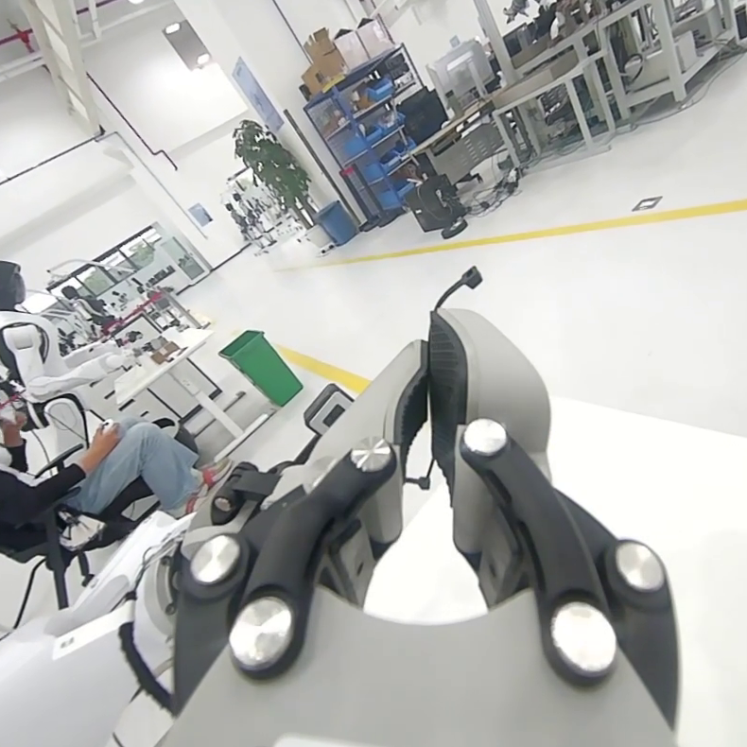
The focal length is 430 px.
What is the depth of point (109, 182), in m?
5.91
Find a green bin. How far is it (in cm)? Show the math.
Location: (250, 353)
Endpoints: (237, 338), (292, 397)
Size in pixels = sqrt((292 - 237)**2 + (397 - 338)**2) = 81 px
True size ~ 49.0 cm
Distance = focal length * true size / size in pixels = 430 * 49.0 / 81 = 260.1 cm
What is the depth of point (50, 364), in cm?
213.0
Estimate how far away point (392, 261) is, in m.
3.95
